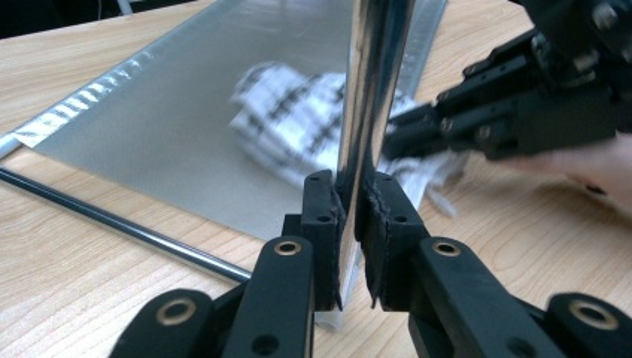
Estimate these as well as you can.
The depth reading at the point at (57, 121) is two hundred fifty-eight millimetres.
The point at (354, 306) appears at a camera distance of one hundred seventy-three millimetres.
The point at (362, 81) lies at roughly seventy-four millimetres from the camera.
